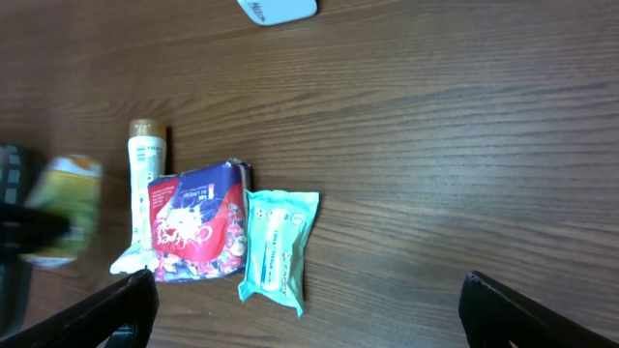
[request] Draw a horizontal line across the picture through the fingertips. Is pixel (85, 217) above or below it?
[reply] Above
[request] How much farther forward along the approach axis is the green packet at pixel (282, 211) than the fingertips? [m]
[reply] Around 0.221 metres
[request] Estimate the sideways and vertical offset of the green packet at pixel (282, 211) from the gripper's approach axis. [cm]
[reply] Left: 2.7 centimetres and down: 10.8 centimetres
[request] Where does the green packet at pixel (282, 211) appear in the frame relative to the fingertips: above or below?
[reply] Above
